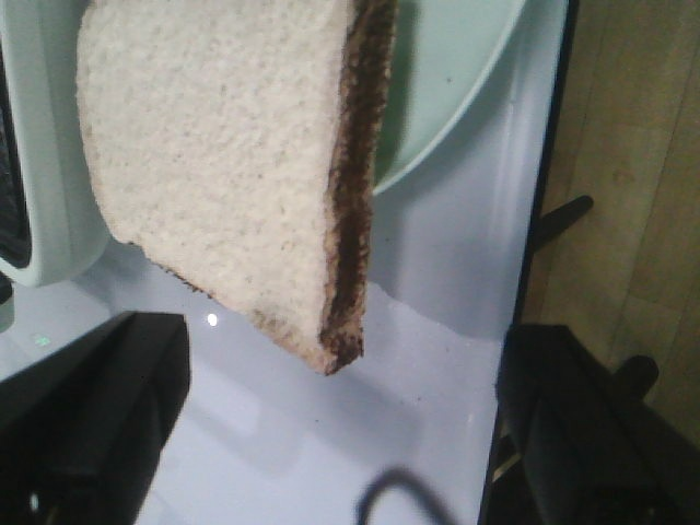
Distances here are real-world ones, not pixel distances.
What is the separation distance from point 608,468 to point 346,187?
86mm

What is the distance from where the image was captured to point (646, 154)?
0.814m

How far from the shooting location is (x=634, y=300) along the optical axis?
2.853 ft

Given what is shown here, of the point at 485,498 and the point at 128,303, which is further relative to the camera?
the point at 128,303

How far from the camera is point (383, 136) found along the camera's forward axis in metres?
0.162

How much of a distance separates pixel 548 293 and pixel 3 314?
0.877 metres

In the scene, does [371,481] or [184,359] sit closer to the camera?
[184,359]

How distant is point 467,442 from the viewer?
176 millimetres

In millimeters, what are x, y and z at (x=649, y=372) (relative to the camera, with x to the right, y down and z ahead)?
(464, 209, 841)

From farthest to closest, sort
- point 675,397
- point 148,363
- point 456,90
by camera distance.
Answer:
point 675,397 → point 456,90 → point 148,363

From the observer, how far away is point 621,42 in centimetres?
80.5

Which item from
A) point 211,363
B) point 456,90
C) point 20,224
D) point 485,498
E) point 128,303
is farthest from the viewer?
point 128,303

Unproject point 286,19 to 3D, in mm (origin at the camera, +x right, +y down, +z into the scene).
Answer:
(-16, -55, 136)

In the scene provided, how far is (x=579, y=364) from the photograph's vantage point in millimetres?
93

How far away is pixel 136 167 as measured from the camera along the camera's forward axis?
198 mm

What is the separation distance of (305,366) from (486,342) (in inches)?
3.46

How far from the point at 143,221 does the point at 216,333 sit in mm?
82

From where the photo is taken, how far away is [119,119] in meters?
0.198

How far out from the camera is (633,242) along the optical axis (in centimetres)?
85.1

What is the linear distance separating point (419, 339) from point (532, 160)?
71 millimetres

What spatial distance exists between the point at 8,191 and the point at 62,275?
4.9cm

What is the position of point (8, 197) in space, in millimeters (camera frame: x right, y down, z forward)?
(-160, -19, 252)

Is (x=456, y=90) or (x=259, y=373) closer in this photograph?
(x=456, y=90)
